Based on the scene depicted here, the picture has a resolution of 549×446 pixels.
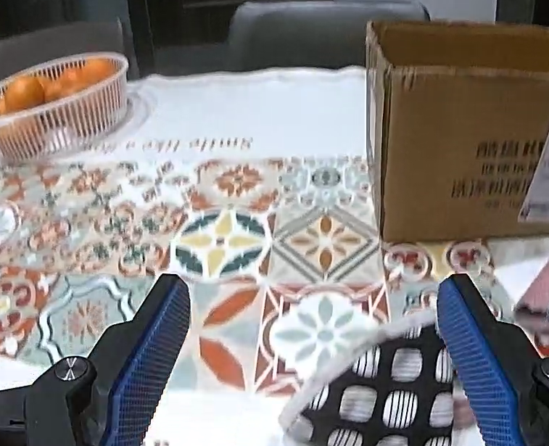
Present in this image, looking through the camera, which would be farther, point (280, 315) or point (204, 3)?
point (204, 3)

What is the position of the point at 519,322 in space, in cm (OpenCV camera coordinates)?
(16.7, 7.4, 27.2)

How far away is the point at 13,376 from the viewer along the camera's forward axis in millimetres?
275

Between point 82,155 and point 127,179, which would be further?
point 82,155

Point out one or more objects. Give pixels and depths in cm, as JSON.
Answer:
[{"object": "black-and-white checked cloth", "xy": [383, 398], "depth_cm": 20.8}, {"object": "open cardboard box", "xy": [500, 137], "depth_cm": 28.2}]

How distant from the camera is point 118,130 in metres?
0.59

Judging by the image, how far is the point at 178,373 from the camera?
27.9 cm

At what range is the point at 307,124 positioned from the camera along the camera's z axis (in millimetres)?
553

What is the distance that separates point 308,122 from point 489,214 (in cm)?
29.2

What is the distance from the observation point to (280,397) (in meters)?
0.26

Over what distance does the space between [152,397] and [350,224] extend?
31.2 centimetres

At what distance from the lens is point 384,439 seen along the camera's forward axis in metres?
0.20

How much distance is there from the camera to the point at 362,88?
0.64 metres

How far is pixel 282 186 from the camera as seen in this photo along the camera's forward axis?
44.4 cm

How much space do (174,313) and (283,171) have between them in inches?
14.43

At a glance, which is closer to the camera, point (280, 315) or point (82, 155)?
point (280, 315)

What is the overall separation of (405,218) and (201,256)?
169 millimetres

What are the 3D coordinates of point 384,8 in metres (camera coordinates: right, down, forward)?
(0.187, -0.370, 0.692)
